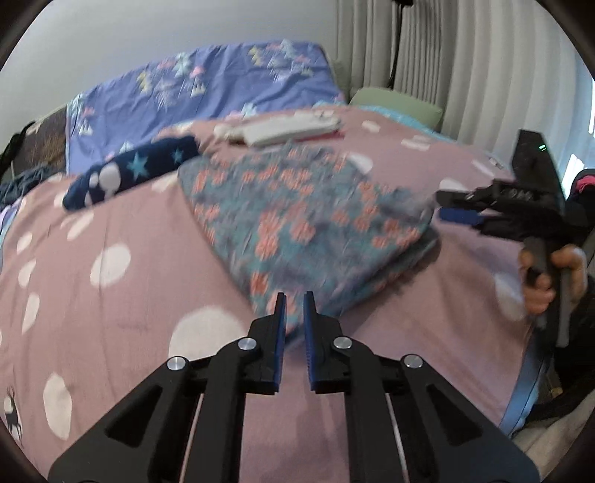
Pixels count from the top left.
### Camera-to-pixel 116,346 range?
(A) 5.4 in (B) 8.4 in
(A)

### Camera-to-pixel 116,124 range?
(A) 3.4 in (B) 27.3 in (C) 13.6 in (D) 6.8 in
(B)

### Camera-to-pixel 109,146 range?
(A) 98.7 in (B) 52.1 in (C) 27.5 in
(C)

